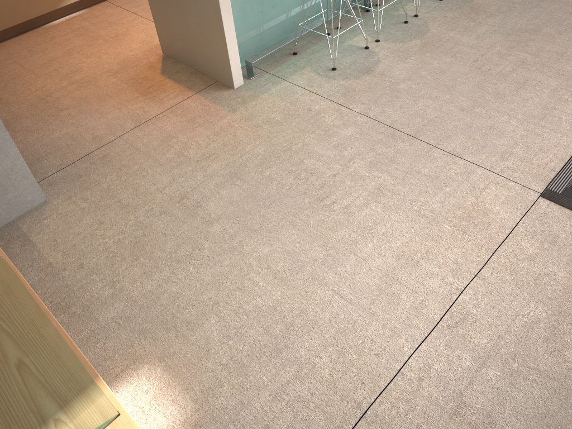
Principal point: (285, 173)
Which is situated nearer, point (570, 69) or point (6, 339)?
point (6, 339)

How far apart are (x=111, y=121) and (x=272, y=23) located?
126cm

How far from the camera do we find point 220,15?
2826 millimetres

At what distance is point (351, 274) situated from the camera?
202cm

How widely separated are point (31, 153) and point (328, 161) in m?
1.70

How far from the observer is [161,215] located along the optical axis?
236cm

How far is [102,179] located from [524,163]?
2.15 m

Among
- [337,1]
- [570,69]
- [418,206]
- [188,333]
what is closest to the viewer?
[188,333]

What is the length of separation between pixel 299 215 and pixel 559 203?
1167 mm

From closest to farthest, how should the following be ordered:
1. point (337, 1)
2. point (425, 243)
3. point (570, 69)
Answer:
point (425, 243) < point (570, 69) < point (337, 1)

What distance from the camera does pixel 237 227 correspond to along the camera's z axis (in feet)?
7.44

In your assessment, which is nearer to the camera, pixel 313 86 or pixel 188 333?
pixel 188 333

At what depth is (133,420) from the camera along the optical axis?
4.87ft

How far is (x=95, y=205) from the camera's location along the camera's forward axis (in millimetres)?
2456

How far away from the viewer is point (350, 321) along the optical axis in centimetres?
186

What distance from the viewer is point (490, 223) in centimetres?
216

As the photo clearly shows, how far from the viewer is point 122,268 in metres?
2.14

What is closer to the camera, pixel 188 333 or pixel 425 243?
pixel 188 333

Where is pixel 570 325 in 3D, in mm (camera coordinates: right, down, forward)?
(1023, 550, 1777)

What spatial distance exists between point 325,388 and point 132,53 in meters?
2.83

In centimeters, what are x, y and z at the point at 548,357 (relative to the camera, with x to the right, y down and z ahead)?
(90, 64, 170)

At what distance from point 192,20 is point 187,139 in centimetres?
81

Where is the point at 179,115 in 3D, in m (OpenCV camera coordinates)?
(-0.64, -0.35, 2.98)
